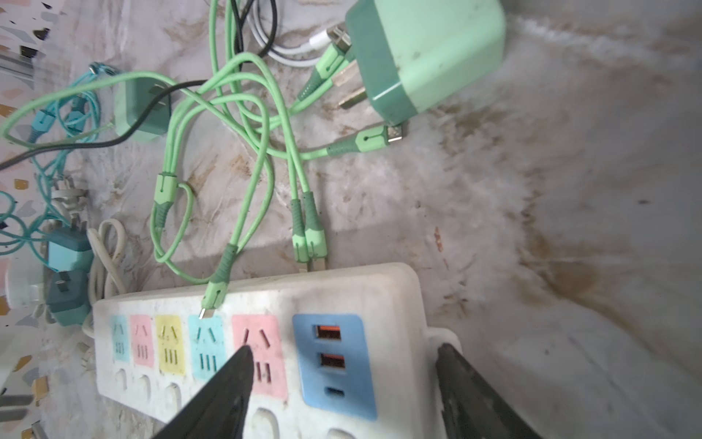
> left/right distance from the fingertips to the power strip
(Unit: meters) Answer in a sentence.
To be in line with the power strip, the fingertips should slide 0.005m to the left.
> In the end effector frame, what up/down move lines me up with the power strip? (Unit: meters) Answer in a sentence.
To bring the jaws onto the power strip vertically in the wrist view, the gripper should travel 0.011m up.
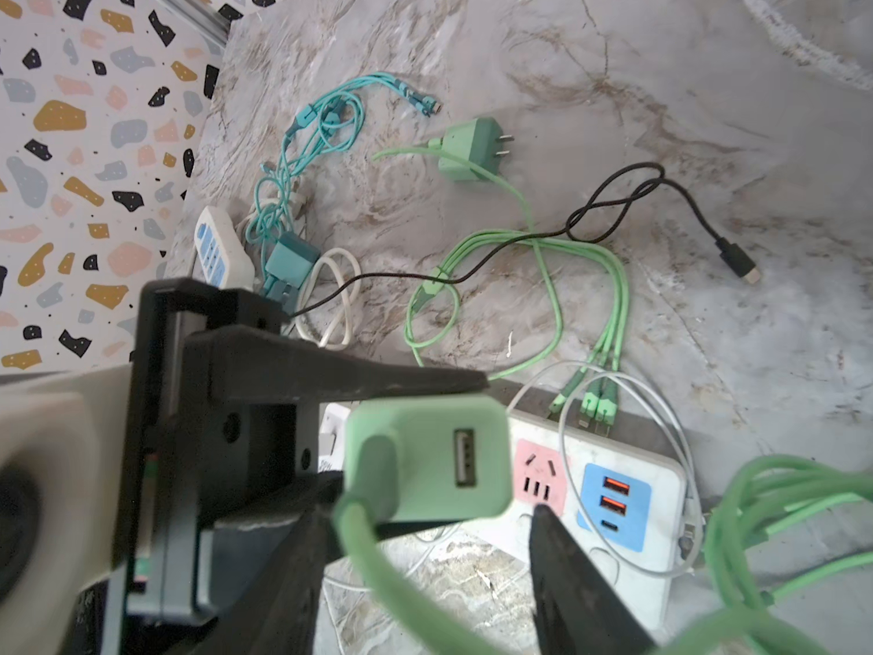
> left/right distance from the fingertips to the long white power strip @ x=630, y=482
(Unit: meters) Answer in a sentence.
To be in line with the long white power strip @ x=630, y=482, the fingertips should slide 0.110m to the right.
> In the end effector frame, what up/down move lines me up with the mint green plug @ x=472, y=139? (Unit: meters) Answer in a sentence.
To bring the jaws onto the mint green plug @ x=472, y=139 vertically in the wrist view, the gripper should travel 0.059m up.
